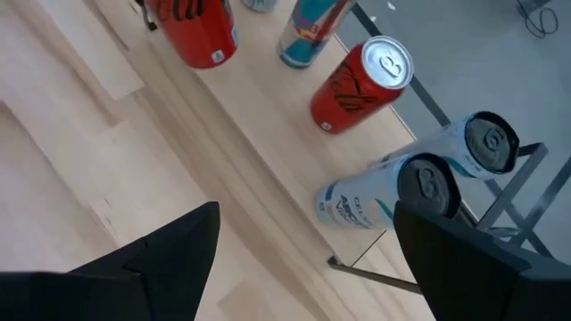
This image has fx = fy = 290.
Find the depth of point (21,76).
around 33.0 centimeters
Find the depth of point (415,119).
around 154.1 centimeters
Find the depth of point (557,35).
around 203.9 centimeters
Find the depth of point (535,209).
around 165.3 centimeters
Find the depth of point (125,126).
around 34.9 centimeters
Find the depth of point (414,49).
around 164.9 centimeters
